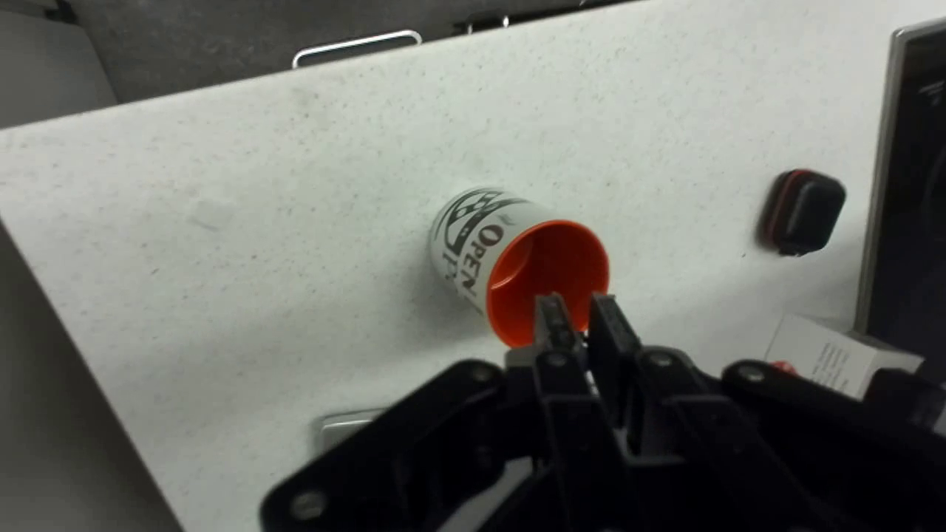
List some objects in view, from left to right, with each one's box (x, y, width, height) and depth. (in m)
1. white and orange mug: [429, 187, 180, 160]; 0.292 m
2. white cardboard box: [765, 315, 158, 84]; 0.537 m
3. black glass cooktop: [861, 24, 85, 335]; 0.654 m

